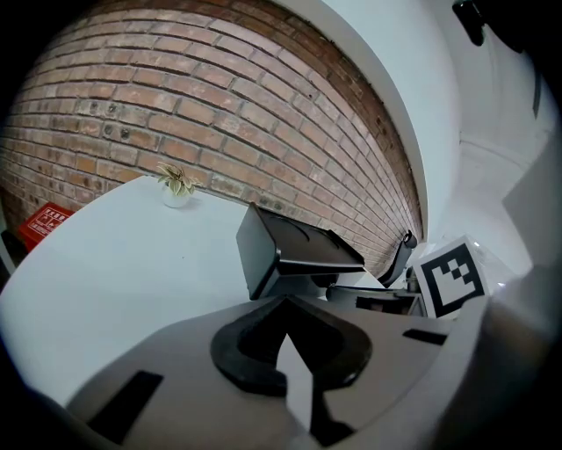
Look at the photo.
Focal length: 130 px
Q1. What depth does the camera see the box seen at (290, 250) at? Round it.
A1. approx. 0.17m

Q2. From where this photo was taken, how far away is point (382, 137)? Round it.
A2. approx. 0.49m

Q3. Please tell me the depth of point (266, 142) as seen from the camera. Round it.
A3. approx. 0.36m

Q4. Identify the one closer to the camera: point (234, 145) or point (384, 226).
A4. point (234, 145)

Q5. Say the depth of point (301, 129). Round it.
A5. approx. 0.38m

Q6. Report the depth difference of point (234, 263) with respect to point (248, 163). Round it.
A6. approx. -0.18m

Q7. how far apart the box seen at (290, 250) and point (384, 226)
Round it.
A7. approx. 1.09m

